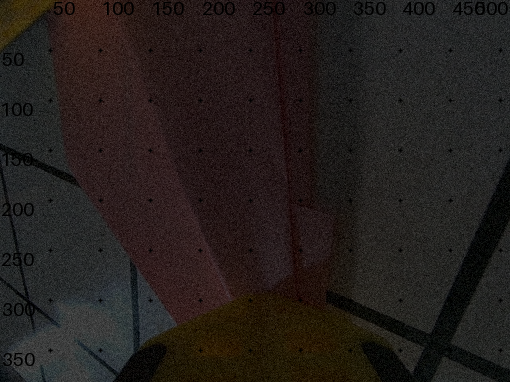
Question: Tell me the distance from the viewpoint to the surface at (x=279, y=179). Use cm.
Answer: 7.5 centimeters

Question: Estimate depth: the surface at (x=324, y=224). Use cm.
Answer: 7.4 centimeters

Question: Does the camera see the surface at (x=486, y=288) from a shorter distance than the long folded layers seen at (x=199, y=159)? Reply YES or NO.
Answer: YES

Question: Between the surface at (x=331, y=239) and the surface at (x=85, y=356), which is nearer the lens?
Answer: the surface at (x=331, y=239)

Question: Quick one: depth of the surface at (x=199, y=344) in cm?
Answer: 6.9 centimeters

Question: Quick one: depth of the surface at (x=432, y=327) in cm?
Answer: 6.9 centimeters

